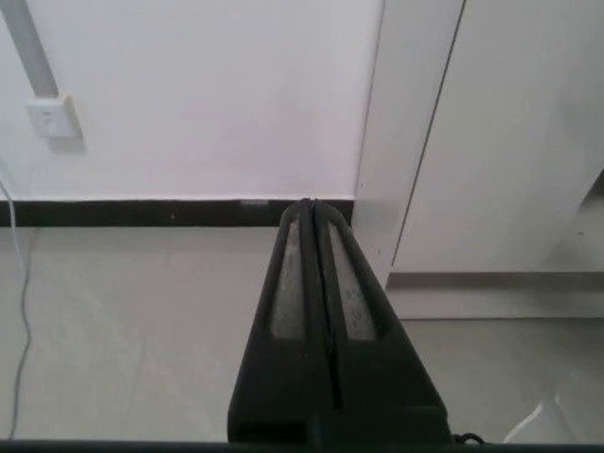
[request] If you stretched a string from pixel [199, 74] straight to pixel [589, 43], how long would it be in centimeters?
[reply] About 44.3 centimetres
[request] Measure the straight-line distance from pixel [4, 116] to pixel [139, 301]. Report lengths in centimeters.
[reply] About 33.8 centimetres
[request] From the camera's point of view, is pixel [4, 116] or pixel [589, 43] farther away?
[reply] Pixel [4, 116]
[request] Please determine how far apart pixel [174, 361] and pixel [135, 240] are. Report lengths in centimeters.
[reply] About 24.2 centimetres
